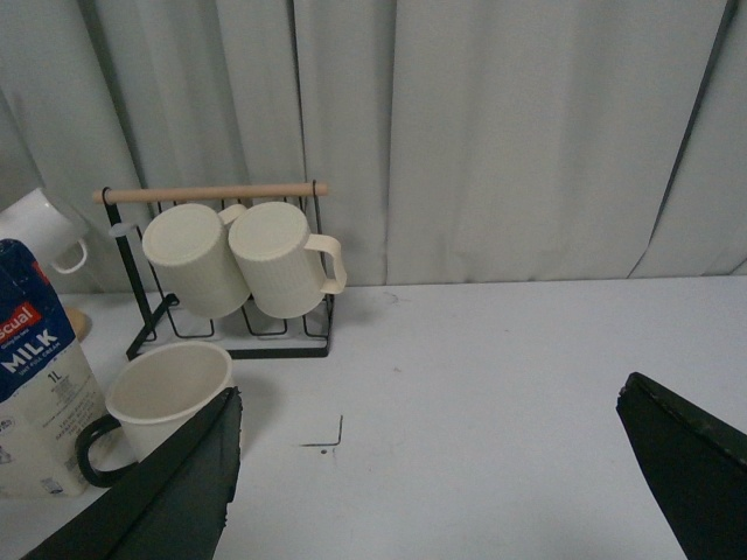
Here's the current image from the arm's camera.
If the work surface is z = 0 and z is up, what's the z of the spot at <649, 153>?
It's 18.9cm up.

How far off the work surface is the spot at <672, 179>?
Its height is 15.3cm.

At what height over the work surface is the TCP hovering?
The tips are 26.6cm up.

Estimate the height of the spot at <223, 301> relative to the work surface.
Its height is 8.4cm.

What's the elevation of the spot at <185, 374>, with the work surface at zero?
Its height is 6.1cm.

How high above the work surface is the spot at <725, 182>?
It's 15.2cm up.

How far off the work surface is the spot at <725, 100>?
Its height is 24.5cm.

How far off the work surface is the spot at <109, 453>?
It's 0.0cm up.

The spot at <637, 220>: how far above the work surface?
Its height is 10.1cm.

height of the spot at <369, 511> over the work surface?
Its height is 0.0cm.

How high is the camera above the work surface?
The camera is at 33.6cm.

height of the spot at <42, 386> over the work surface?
Its height is 10.6cm.

